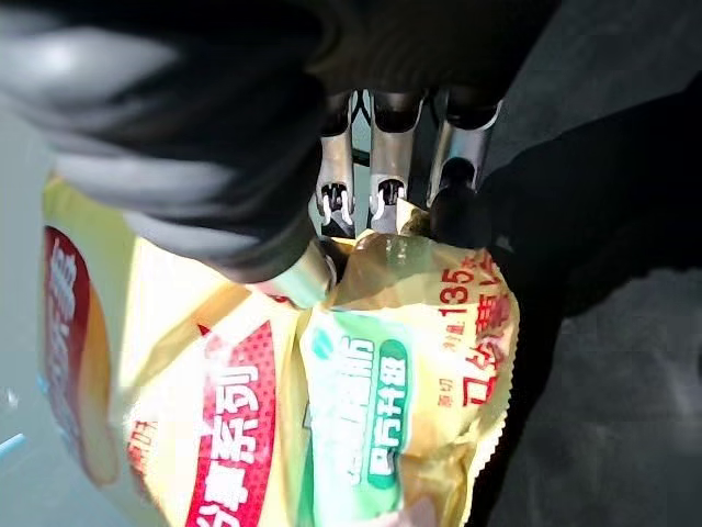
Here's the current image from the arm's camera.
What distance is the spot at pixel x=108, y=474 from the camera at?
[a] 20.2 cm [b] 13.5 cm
b
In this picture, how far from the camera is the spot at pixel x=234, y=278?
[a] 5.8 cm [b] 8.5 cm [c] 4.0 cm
b
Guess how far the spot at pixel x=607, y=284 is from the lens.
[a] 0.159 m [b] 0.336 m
a
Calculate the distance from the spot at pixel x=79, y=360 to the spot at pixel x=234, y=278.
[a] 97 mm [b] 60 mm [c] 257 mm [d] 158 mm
a
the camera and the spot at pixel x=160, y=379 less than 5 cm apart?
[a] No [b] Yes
a
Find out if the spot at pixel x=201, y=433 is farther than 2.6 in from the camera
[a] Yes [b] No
a
